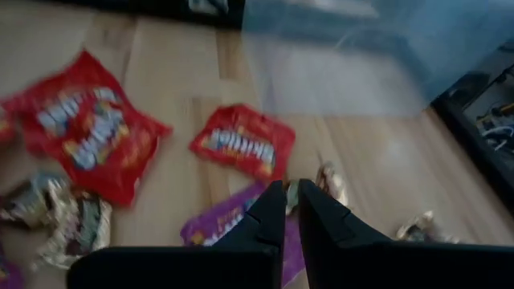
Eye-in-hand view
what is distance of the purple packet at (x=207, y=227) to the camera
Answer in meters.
about 0.179 meters

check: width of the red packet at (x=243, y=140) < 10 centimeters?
yes

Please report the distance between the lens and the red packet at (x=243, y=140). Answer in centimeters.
about 23.0 centimeters

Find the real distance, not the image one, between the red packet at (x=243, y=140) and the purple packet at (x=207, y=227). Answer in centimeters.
about 8.2 centimeters

